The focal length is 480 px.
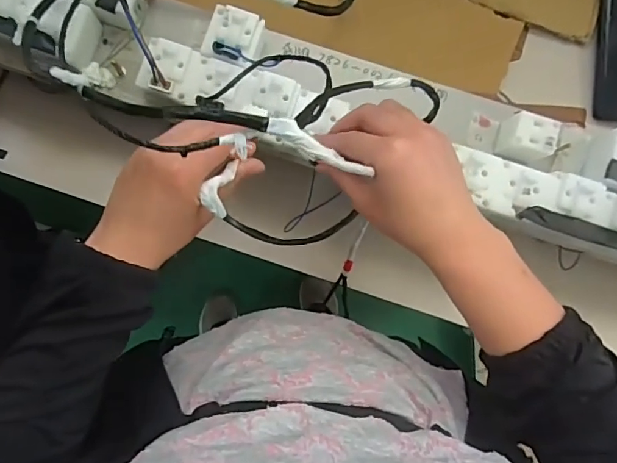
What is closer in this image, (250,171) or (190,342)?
(250,171)

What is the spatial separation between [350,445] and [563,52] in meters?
0.502

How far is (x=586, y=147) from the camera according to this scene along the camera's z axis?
1.521ft

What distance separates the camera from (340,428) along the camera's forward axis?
0.936ft

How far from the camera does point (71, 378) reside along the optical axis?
0.311 metres

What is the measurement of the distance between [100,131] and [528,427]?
1.631 feet

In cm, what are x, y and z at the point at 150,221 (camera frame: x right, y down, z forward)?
(-10.9, -0.7, 32.4)

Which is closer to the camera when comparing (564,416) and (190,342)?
(564,416)

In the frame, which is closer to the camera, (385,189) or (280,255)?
(385,189)

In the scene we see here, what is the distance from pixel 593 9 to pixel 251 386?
0.549 metres

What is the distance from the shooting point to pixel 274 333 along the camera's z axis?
1.307 ft

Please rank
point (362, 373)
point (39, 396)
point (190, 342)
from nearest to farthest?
point (39, 396) < point (362, 373) < point (190, 342)

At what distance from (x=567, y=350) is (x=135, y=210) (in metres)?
0.291

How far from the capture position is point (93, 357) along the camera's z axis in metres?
0.321

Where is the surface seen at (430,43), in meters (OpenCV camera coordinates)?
(0.135, -0.211, 0.543)

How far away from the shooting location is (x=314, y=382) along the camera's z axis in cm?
34.4

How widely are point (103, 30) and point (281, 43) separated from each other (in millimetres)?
168

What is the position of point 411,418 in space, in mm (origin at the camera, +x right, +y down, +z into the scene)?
(71, 129, 347)

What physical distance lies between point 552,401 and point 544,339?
3.8 centimetres

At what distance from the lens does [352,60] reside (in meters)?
0.456

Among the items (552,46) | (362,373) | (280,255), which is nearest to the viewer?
(362,373)

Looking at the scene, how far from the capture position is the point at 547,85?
0.557m

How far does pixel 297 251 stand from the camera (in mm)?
505
